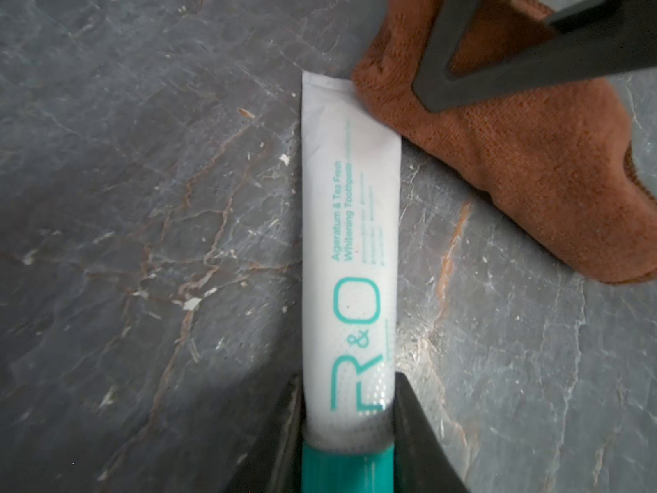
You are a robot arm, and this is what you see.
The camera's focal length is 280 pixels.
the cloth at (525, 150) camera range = 110 mm
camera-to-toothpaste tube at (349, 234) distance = 94 mm
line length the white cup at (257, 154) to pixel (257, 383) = can't see any white cup
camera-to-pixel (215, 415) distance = 93 mm
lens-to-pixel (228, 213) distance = 109 mm
